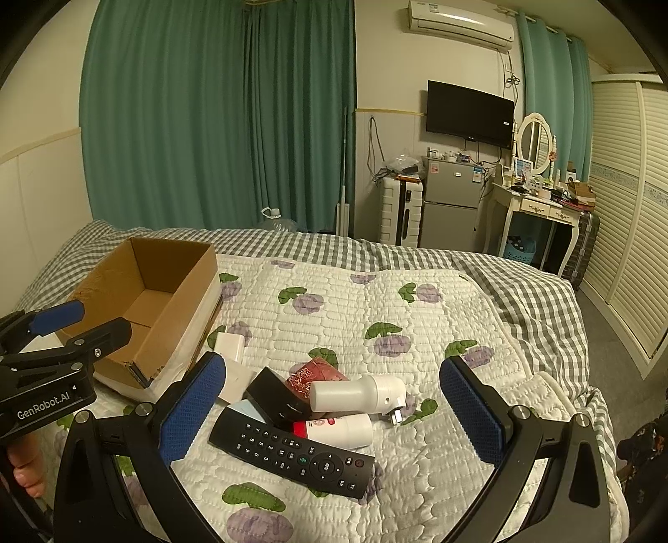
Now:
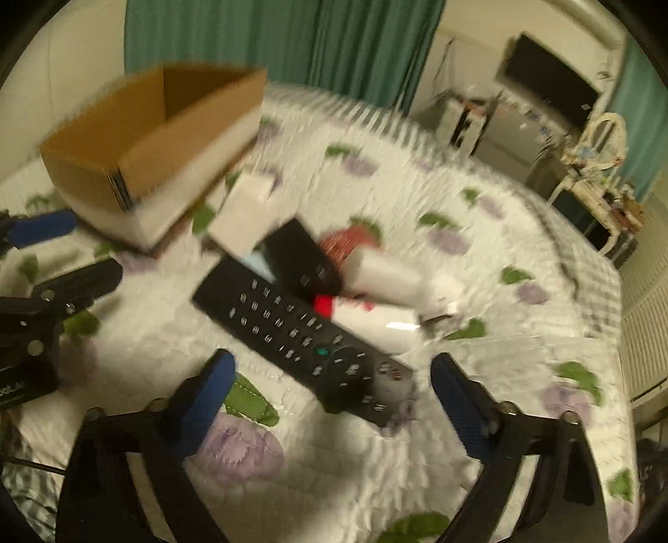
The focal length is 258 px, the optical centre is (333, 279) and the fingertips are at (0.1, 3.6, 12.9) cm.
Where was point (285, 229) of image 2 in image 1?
[261, 378]
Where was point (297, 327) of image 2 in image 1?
[283, 448]
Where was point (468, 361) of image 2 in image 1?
[420, 436]
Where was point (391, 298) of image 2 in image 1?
[347, 410]
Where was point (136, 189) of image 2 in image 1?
[149, 373]
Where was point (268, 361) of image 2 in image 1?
[270, 473]
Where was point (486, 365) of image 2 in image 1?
[434, 435]
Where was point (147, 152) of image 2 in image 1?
[148, 347]
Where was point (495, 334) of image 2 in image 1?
[442, 408]
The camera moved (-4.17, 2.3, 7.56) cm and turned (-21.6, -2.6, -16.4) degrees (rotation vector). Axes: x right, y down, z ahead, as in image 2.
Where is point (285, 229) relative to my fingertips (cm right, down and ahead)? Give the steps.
Match in image 1: (261, 378)
Lens distortion: too large to triangulate
Depth ≈ 20.2 cm
Right of the camera ≈ -3.9 cm
Down from the camera ≈ -4.0 cm
Offset = (right, down, depth) − fingertips = (-3.9, -4.0, 20.2) − (0.1, 3.6, 12.9) = (-4.0, -7.6, 7.3) cm
Is that point where the fingertips would close? no
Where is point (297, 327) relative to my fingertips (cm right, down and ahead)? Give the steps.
Match in image 1: (283, 448)
Lens distortion: too large to triangulate
Depth ≈ 14.9 cm
Right of the camera = (x − centre x) × depth ÷ focal length = (297 − 333) × 14.9 ÷ 258 = -2.1 cm
Down from the camera = (y − centre y) × depth ÷ focal length = (327 − 279) × 14.9 ÷ 258 = 2.8 cm
Offset = (right, down, depth) − fingertips = (-2.1, 2.8, 14.9) − (0.1, 3.6, 12.9) = (-2.2, -0.8, 2.0) cm
Is that point where the fingertips would close? no
